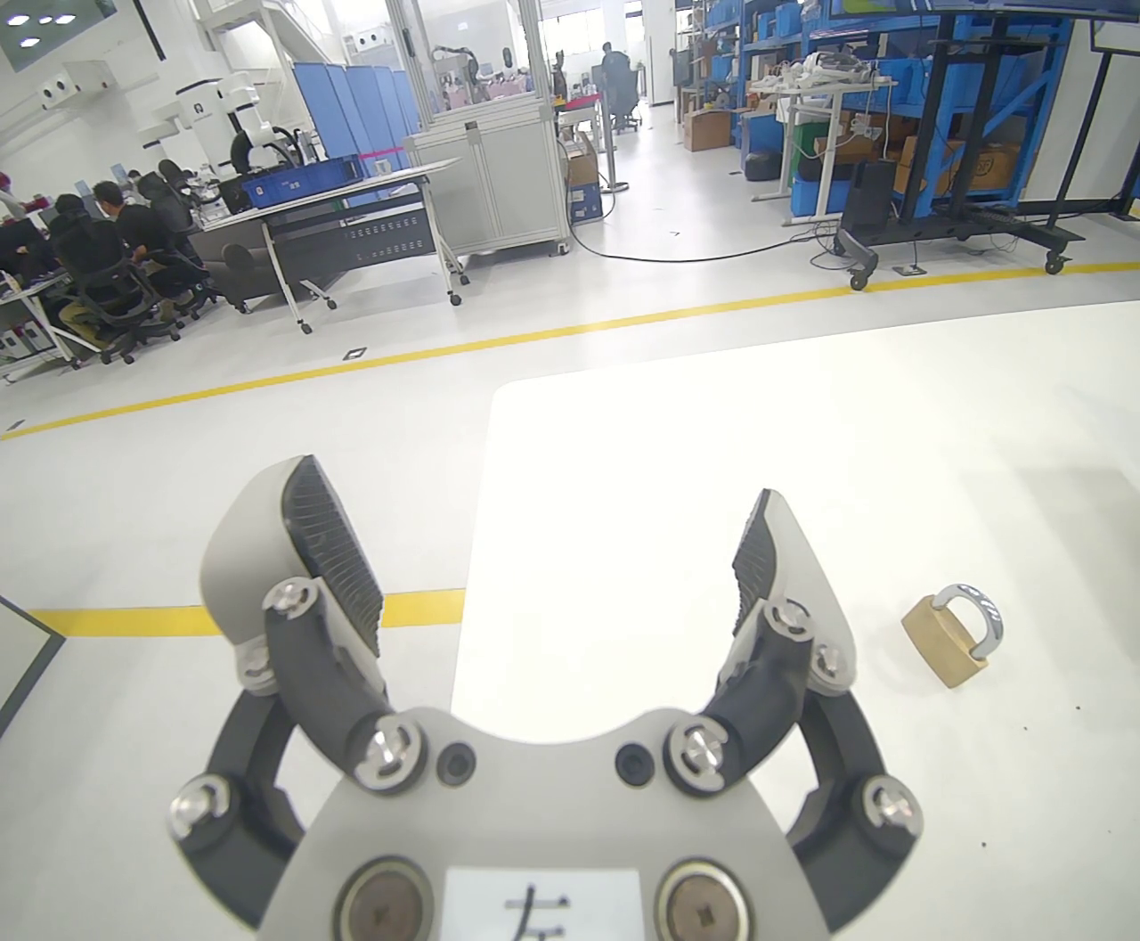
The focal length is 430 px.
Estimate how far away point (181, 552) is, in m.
1.524
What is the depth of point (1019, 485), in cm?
30.9
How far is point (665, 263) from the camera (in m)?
2.590
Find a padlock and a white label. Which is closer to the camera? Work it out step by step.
Padlock: pixel (932, 625), depth ≈ 23.5 cm
White label: pixel (575, 893), depth ≈ 4.7 cm
Comparison: 4.7 < 23.5
Closer: white label
